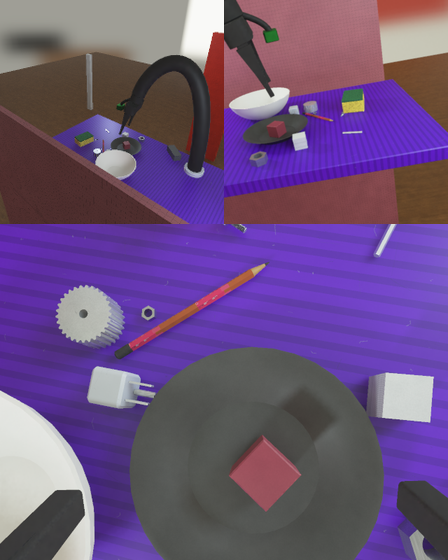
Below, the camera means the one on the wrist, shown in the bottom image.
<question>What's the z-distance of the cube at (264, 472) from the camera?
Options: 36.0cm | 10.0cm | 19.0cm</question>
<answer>19.0cm</answer>
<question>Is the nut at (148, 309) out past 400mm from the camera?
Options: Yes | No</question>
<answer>No</answer>
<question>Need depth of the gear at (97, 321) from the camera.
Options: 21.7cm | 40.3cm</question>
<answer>21.7cm</answer>
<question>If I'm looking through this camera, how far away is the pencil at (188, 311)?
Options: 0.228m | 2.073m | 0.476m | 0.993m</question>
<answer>0.228m</answer>
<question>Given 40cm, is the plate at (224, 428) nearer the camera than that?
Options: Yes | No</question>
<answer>Yes</answer>
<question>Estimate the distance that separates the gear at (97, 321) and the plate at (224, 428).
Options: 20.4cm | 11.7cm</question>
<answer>11.7cm</answer>
